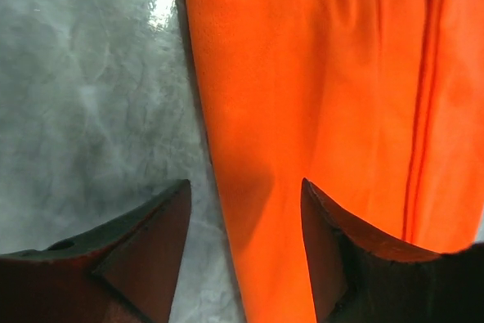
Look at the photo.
The separation between the fingertips and the orange cloth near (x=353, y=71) measures 8.2 centimeters.
